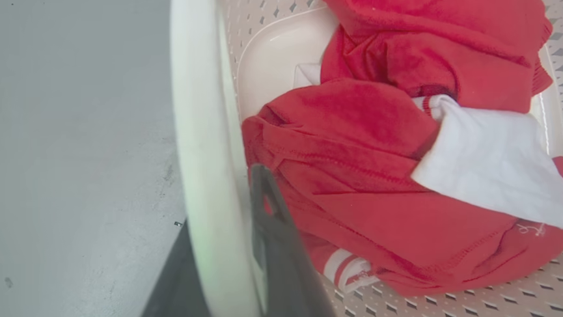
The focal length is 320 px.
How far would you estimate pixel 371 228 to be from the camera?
23.6 cm

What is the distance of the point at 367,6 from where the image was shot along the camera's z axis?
9.40 inches

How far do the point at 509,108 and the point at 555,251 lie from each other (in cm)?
10.7

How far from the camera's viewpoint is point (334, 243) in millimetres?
254

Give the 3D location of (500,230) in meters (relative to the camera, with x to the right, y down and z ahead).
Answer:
(0.152, 0.050, 0.235)

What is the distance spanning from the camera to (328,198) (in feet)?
0.797

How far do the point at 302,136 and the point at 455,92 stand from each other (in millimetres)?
107

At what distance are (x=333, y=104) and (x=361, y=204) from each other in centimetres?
7.5

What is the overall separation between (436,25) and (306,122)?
110mm

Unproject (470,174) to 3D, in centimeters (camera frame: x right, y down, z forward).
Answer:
(12.5, 1.1, 22.3)

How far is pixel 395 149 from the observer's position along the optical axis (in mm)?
228

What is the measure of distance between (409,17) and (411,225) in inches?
5.73

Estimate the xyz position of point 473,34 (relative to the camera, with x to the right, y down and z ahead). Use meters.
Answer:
(0.131, -0.085, 0.228)

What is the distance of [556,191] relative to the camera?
0.236 m

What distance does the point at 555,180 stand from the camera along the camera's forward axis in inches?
9.38

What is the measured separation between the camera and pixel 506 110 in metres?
0.237

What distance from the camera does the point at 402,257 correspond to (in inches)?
9.29

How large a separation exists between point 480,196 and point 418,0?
14.1cm
